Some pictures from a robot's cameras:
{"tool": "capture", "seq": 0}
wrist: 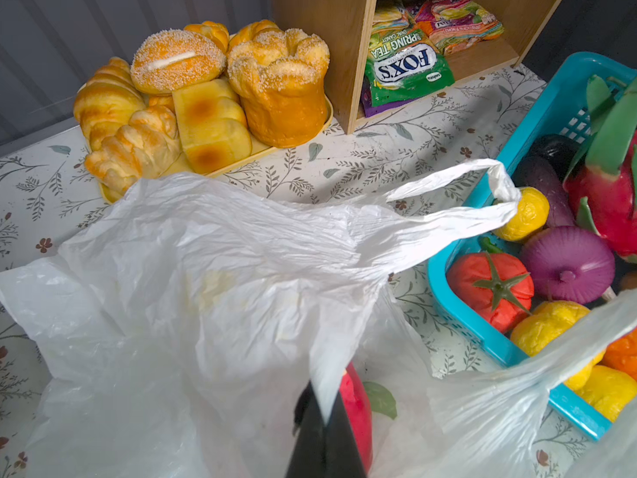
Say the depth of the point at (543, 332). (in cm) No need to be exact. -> About 23 centimetres
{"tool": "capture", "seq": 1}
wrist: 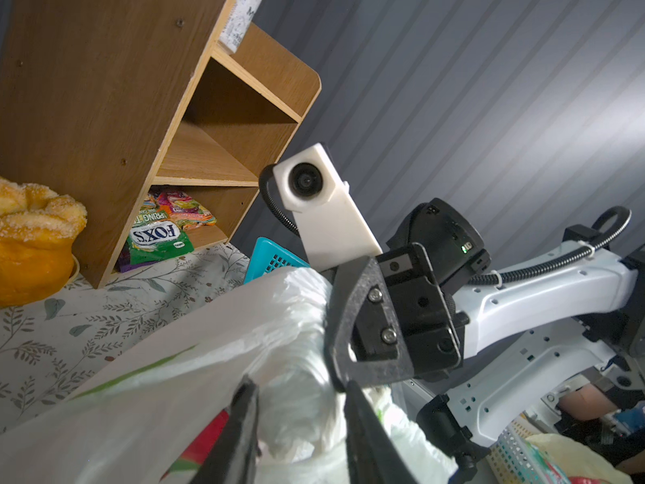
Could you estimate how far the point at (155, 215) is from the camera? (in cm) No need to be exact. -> About 43 centimetres
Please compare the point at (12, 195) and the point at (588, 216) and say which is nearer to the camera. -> The point at (12, 195)
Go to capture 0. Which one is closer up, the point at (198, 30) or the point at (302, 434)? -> The point at (302, 434)
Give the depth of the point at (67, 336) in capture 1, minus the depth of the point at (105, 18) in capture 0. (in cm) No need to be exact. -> -9 centimetres
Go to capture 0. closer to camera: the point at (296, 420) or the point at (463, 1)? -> The point at (296, 420)
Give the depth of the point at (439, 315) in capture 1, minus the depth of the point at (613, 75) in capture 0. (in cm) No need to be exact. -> -15 centimetres
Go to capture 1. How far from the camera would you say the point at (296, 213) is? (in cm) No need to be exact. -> About 17 centimetres
